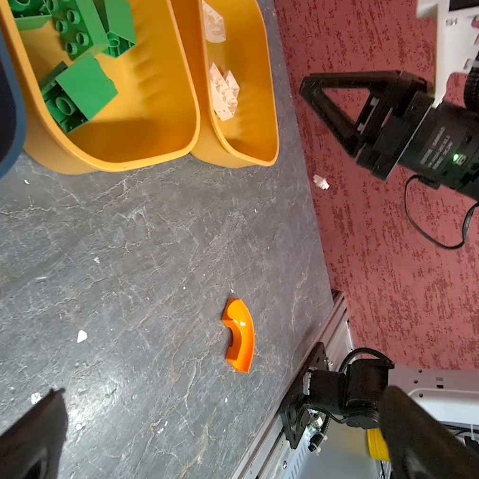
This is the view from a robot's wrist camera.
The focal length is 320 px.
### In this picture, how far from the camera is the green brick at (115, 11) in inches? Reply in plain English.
Estimated at 11.3 inches.

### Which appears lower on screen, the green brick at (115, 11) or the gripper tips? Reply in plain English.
In the photo, the gripper tips appear lower than the green brick at (115, 11).

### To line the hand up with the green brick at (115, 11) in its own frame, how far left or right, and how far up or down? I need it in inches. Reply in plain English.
The gripper should go 3.8 inches left and 4.7 inches up.

